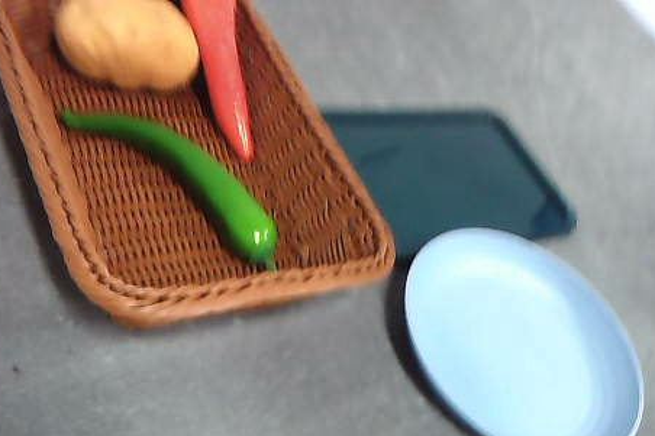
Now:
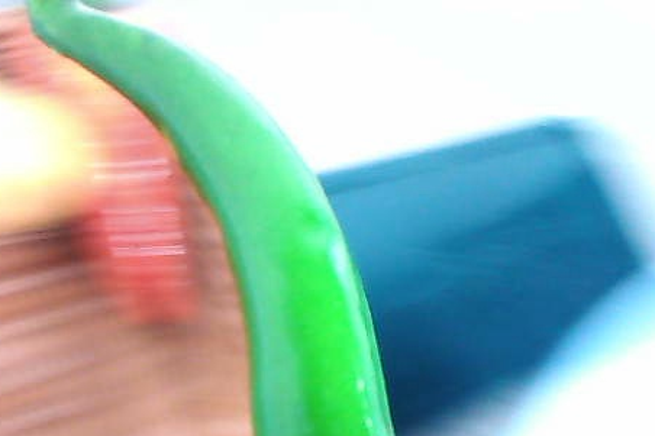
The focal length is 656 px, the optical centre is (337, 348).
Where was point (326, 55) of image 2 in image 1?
[353, 58]
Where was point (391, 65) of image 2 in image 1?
[395, 71]
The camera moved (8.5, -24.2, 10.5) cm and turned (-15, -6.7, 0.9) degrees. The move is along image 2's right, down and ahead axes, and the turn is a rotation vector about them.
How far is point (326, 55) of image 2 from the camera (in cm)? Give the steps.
Match in image 1: (353, 58)
Lens distortion: small
Without the rotation = (353, 58) rotated by (15, 6.7, -0.9) degrees = (434, -186)
Parallax in y = -186 − 55 = -241 px
Pixels from centre = -186 − 348 = -534 px
Depth = (focal length × move down − pixels from centre × move ahead) / parallax = (656 × (-24.2) − (-534) × 10.5) / (-241) = (-15875.2 − (-5607)) / (-241) = -10268.2 / (-241) = 42.6 cm
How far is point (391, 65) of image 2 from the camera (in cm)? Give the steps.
Match in image 1: (395, 71)
Lens distortion: small
Without the rotation = (395, 71) rotated by (15, 6.7, -0.9) degrees = (484, -173)
Parallax in y = -173 − 65 = -238 px
Pixels from centre = -173 − 348 = -521 px
Depth = (focal length × move down − pixels from centre × move ahead) / parallax = (656 × (-24.2) − (-521) × 10.5) / (-238) = (-15875.2 − (-5470.5)) / (-238) = -10404.7 / (-238) = 43.7 cm
